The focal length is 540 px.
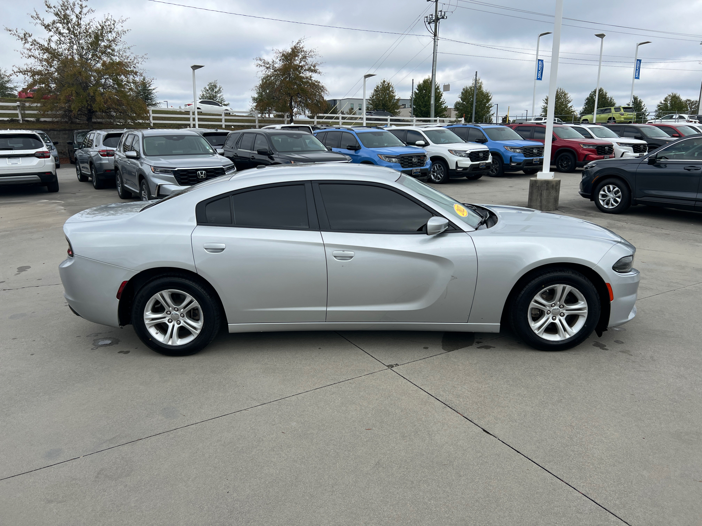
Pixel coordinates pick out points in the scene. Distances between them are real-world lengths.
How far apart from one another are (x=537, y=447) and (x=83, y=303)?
11.9 feet

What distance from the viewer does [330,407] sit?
3.63 metres

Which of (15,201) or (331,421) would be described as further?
(15,201)

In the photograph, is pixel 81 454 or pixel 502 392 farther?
pixel 502 392

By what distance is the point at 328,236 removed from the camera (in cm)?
427

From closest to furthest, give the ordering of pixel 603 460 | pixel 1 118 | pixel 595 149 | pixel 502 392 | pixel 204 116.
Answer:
1. pixel 603 460
2. pixel 502 392
3. pixel 595 149
4. pixel 1 118
5. pixel 204 116

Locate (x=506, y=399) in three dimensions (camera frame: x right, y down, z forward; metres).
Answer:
(1.07, 0.94, 3.72)

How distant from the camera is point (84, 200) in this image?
13.5m

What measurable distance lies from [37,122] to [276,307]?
3222cm

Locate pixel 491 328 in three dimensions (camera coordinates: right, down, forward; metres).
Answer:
(1.15, 0.54, 4.42)

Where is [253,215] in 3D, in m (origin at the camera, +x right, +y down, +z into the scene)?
(-0.80, -0.39, 4.39)

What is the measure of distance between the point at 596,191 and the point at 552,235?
7.99 m

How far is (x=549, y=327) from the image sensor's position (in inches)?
178

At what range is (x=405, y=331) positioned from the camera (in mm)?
4750

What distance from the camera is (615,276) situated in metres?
4.34

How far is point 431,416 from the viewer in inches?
138

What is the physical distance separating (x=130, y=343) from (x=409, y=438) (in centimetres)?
279

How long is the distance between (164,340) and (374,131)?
13.0 metres

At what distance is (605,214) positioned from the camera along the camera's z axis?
11.3m

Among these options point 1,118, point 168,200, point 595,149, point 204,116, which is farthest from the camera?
point 204,116

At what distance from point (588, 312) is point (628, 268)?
1.68ft

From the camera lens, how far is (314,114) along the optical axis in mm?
37812
